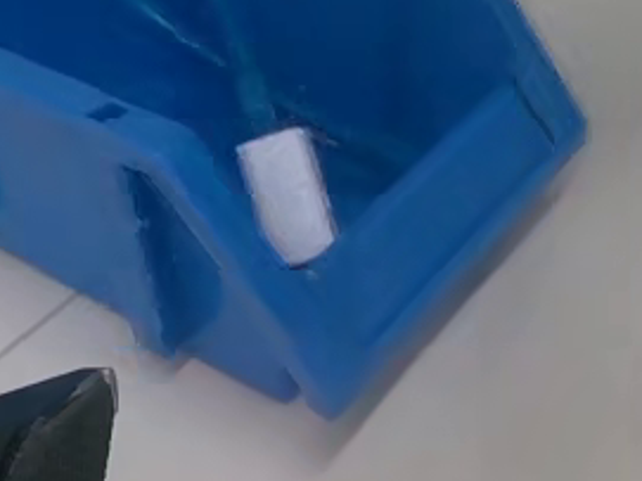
Is it the case that the spot at 600,238 is closer to the camera than the spot at 152,223?
=> nope
Depth order question: does the spot at 491,463 come after the spot at 441,22 going away from the camera?
=> nope
Any idea how far the spot at 441,22 is from the spot at 491,463? Tell me briefly.
=> Best guess: 5.3 inches.
How far into the scene is the spot at 313,439, counting from the camera? Answer in a sentence.
=> It's 9.4 inches away.
